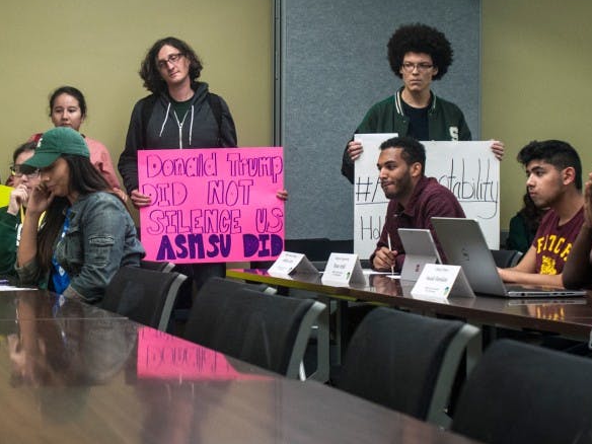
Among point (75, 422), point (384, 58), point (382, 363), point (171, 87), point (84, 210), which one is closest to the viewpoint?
point (75, 422)

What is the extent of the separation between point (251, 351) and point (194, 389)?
2.35 feet

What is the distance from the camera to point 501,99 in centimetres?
785

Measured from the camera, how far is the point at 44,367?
1857 millimetres

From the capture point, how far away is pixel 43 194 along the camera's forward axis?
4168 millimetres

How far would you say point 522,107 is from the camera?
311 inches

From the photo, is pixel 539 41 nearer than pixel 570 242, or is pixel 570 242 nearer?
pixel 570 242

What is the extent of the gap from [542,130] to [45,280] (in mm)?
4607

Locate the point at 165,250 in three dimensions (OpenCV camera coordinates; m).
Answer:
(-0.65, 0.14, 5.52)

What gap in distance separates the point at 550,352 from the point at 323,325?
3046 mm

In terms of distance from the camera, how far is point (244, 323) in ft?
7.92

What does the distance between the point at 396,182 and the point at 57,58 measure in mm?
2966

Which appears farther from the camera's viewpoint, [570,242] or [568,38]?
[568,38]

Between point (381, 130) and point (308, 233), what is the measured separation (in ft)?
4.51

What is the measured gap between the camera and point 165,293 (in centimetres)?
305

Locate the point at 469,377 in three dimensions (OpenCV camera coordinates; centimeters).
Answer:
(24, 22, 157)

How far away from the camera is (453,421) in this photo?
156 cm

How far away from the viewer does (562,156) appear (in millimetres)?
4222

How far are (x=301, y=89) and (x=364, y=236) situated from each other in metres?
1.66

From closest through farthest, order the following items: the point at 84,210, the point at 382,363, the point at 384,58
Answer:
1. the point at 382,363
2. the point at 84,210
3. the point at 384,58

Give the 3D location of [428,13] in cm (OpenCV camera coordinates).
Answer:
(88, -139, 747)

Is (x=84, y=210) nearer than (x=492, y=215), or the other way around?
(x=84, y=210)

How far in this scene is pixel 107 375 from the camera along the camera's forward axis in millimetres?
1766
